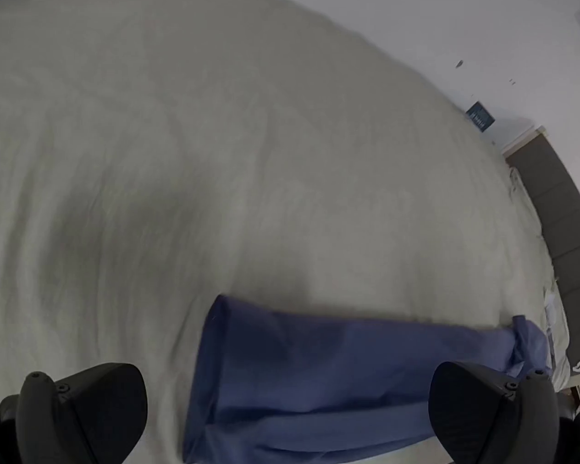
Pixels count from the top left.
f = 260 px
Can you tell how far the point at (302, 91) is from the camera (m)? Around 0.316 m
The point at (208, 296) closer than 0.07 m to the lens? Yes or no? No
Which object lies further away from the lens, the point at (435, 80) or the point at (420, 261)? The point at (435, 80)
